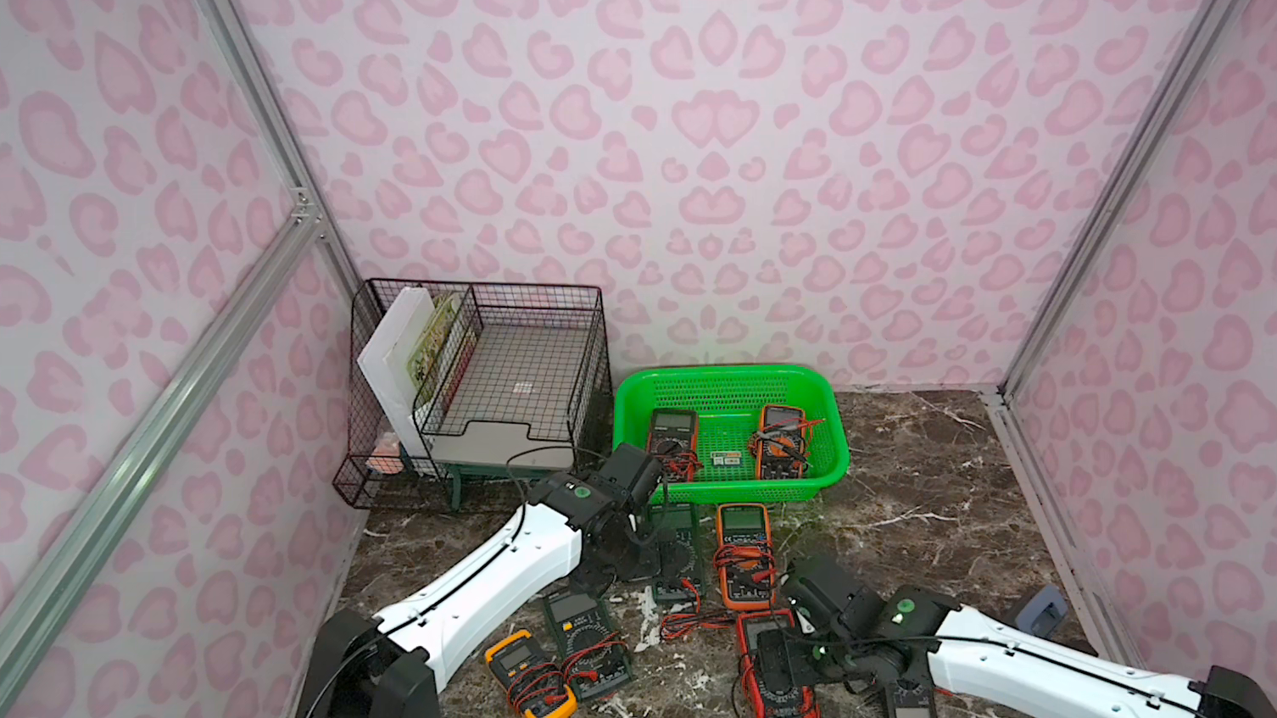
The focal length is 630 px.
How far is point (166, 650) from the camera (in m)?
0.713
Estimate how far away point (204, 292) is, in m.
0.770
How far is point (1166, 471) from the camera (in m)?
0.903
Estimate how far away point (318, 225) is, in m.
0.950
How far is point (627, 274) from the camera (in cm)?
107.4
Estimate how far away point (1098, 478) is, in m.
1.040
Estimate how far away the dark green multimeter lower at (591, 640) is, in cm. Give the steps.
Real span ≈ 9.2 cm
Endpoints: (559, 649), (623, 631)
Span in the image = √((623 − 559)² + (649 − 631)²) = 66 px
Distance from the camera = focal length × real span / span in the image = 630 × 9.2 / 66 = 87.8 cm
